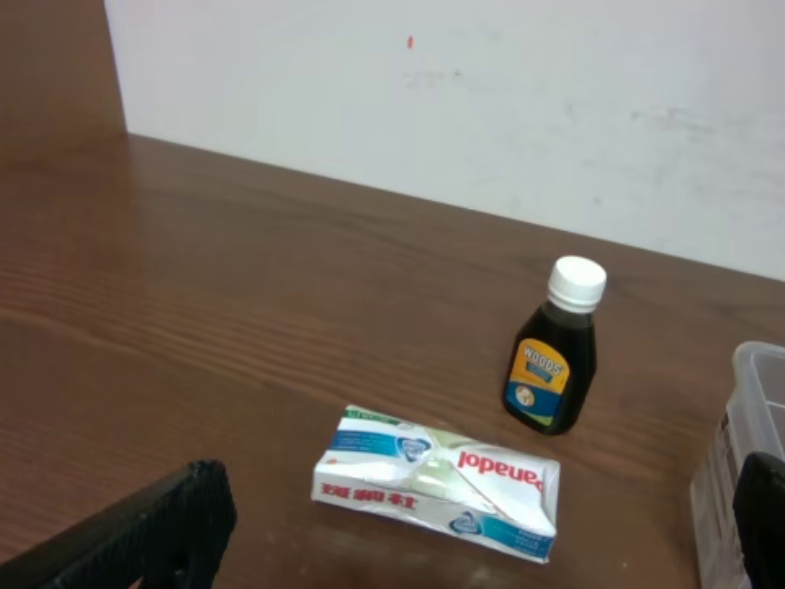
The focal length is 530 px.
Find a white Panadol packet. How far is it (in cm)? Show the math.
Position in the image: (440, 481)
Edges: (326, 450), (556, 515)
Span in the image = sqrt((556 - 326)**2 + (515 - 450)**2) = 239 px
True span ~ 11.8 cm
Distance = focal length * true span / span in the image = 530 * 11.8 / 239 = 26.2 cm
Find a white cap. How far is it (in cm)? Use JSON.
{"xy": [578, 283], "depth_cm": 28.9}
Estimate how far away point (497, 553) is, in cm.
26.7
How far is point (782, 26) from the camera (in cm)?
47.7
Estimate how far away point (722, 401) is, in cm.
39.7
